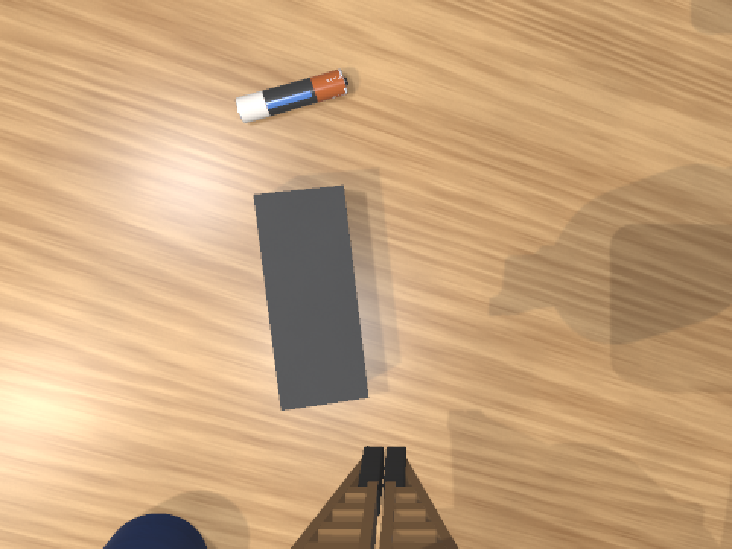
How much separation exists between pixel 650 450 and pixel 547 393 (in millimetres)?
57

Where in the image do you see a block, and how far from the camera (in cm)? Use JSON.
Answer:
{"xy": [311, 297], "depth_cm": 22.5}

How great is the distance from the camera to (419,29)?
240 mm

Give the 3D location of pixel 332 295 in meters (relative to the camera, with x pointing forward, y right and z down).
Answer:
(0.225, -0.012, 0.008)

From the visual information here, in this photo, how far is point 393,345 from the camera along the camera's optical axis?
0.826ft

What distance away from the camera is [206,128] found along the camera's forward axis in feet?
0.792

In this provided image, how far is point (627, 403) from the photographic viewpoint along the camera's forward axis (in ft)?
0.844

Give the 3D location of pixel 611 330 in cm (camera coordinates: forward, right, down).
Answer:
(25.4, 11.1, 2.6)

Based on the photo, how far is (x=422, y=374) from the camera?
253mm

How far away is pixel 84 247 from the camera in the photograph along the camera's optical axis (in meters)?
0.245

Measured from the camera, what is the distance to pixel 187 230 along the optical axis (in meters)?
0.245

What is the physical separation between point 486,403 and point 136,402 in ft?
0.488

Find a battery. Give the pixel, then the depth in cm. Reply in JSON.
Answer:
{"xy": [291, 96], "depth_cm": 23.1}

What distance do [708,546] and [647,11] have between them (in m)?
0.248

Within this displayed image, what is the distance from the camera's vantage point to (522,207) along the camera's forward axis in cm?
24.8

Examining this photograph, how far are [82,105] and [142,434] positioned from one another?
0.449 ft
